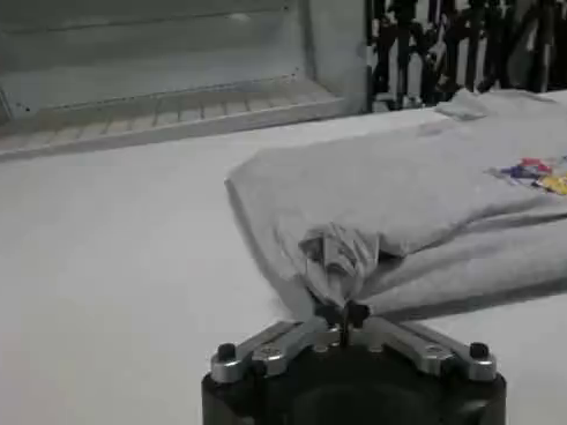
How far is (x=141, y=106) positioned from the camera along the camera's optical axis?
3.634 feet

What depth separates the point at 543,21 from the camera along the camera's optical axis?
46.00 inches

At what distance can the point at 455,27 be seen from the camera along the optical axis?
106.1 cm

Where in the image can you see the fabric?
(334, 256)

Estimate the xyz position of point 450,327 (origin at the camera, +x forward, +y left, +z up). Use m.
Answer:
(0.222, -0.102, -0.070)

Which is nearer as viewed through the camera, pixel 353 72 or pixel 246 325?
pixel 246 325

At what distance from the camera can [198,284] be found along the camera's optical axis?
0.961ft

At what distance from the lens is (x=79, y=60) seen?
114.0 centimetres

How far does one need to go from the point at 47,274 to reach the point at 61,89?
1030 mm

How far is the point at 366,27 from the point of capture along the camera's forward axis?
80.8 centimetres

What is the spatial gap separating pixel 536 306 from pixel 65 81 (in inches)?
50.85

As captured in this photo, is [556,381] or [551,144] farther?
[551,144]

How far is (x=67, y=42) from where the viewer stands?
111.6 centimetres

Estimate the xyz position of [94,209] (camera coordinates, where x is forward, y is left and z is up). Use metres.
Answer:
(0.426, 0.201, 0.003)

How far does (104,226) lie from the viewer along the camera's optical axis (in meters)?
0.387

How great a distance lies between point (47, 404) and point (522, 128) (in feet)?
1.693

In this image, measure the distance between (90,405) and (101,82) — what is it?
1.163m

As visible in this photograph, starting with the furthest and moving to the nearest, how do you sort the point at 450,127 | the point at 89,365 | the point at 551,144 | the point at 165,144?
1. the point at 165,144
2. the point at 450,127
3. the point at 551,144
4. the point at 89,365
